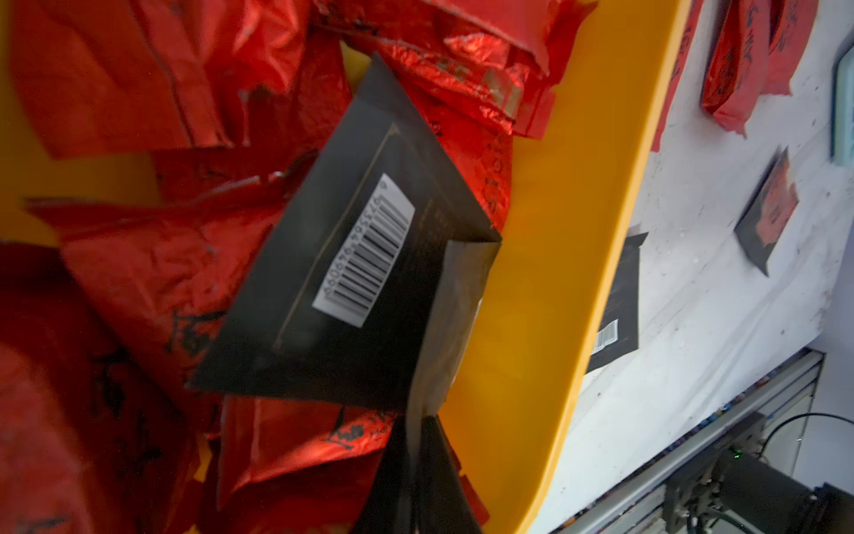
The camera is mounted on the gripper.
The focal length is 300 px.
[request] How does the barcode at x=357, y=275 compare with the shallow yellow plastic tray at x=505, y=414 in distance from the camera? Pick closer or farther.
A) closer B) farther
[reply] A
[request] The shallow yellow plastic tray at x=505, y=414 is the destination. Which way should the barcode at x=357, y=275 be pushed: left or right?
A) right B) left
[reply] A
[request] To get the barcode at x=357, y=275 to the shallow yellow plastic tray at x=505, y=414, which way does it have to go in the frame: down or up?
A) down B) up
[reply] A
